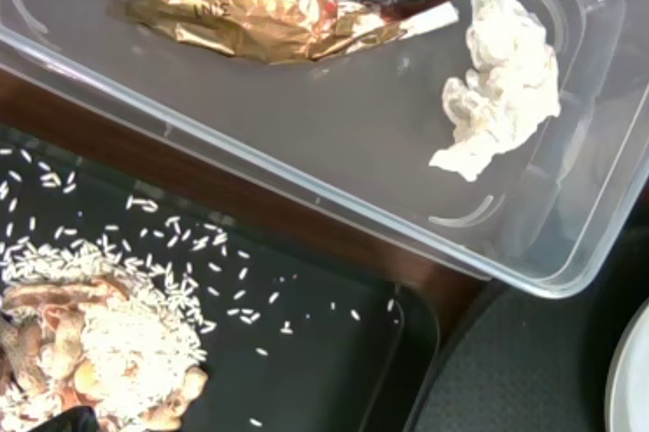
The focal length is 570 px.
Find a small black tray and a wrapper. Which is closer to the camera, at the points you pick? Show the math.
Small black tray: pixel (326, 392), depth ≈ 31.1 cm
Wrapper: pixel (275, 23), depth ≈ 27.8 cm
Compare the depths: 27.8 < 31.1
Answer: wrapper
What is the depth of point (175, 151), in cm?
30.0
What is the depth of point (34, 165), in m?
0.28
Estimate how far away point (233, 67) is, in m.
0.30
